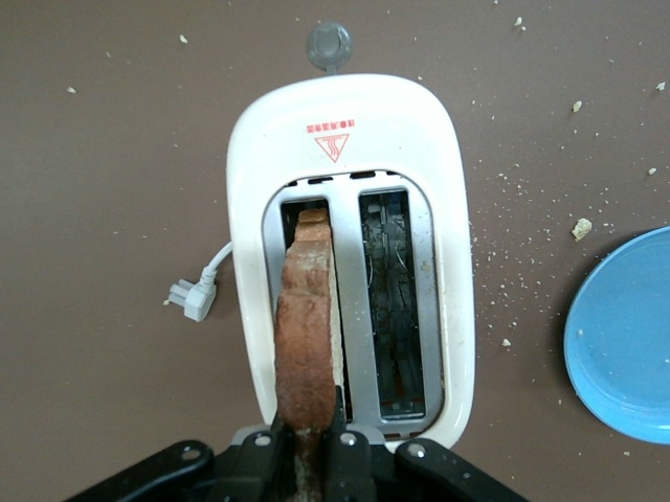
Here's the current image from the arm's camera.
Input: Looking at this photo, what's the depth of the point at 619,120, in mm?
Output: Depth: 343 mm.
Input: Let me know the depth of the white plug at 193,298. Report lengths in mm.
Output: Depth: 364 mm.
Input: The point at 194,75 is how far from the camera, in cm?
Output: Close to 35.7 cm.
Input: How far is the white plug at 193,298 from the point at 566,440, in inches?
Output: That's roughly 15.0 in.
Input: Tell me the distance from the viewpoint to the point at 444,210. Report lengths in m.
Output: Depth: 0.207 m.
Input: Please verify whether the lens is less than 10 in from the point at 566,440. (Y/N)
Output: N.
